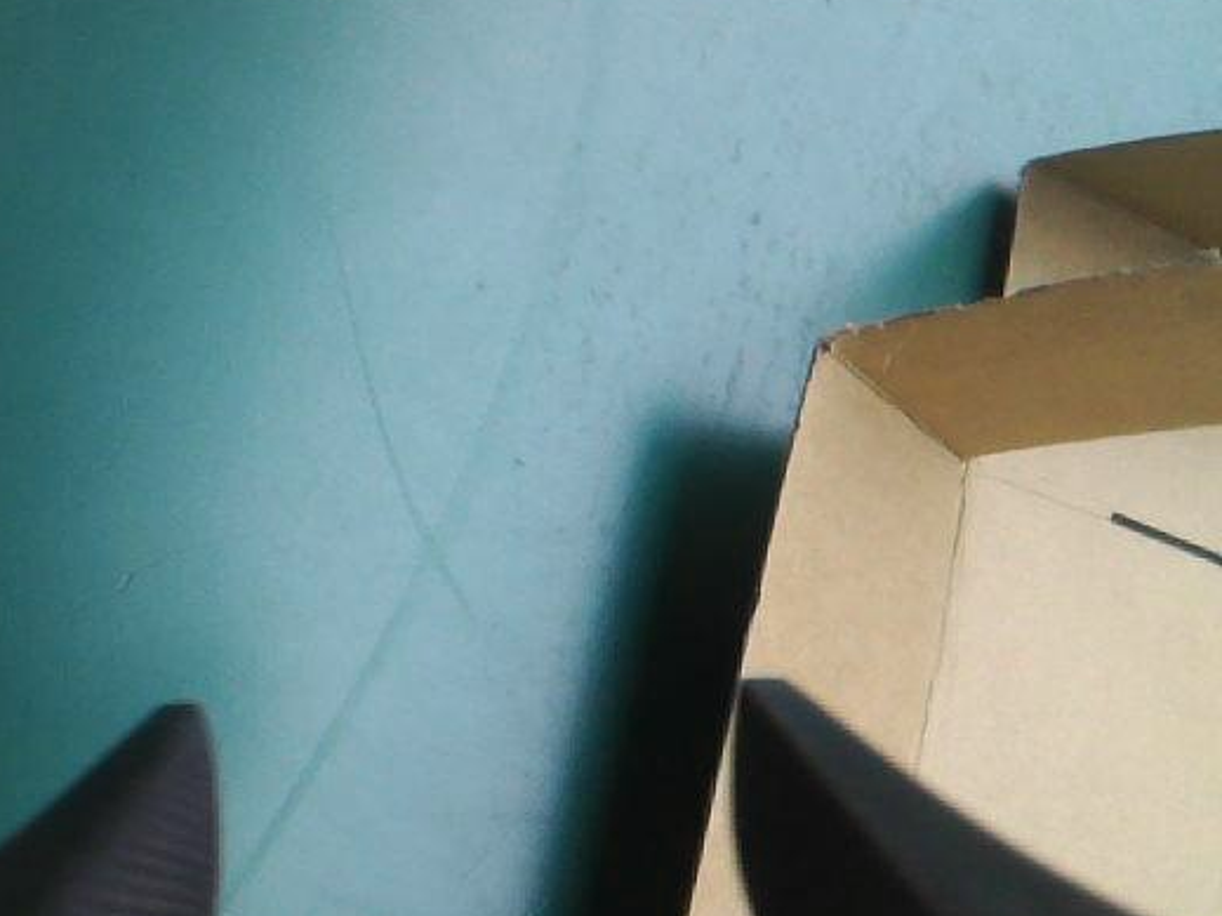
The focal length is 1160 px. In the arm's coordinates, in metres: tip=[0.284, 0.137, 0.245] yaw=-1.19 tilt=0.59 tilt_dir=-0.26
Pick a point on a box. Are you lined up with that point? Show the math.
Box: at (1034, 366)
Going straight down, the gripper lands at: (194, 678)
Error right in the picture ≈ 0.202 m
Error up in the picture ≈ 0.073 m
Picture right, in the arm's axes = (cos(yaw), sin(yaw)) = (cos(-1.19), sin(-1.19)) = (0.372, -0.928)
Picture up, in the arm's axes = (-sin(yaw), cos(yaw)) = (0.928, 0.372)
Move = error right * picture right + error up * picture up = 0.202 * (0.372, -0.928) + 0.073 * (0.928, 0.372) = (0.143, -0.160) m
Goal = tip + move = (0.284, 0.137) + (0.143, -0.160) = (0.427, -0.023) m
Length of the move = sqrt(0.143^2 + (-0.160)^2) = 0.215 m
Lined up (within 0.02 m)? 0.215 >= 0.02, so no
